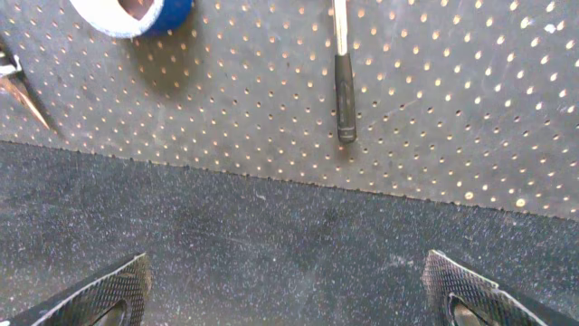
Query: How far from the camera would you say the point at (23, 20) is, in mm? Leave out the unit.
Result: 321
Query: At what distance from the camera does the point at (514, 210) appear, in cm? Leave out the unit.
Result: 31.0
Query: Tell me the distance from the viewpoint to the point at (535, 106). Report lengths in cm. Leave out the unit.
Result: 25.1
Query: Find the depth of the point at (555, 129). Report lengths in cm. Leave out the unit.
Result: 25.8
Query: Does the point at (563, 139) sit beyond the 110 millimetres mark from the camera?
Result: yes
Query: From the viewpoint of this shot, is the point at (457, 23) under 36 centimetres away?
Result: yes
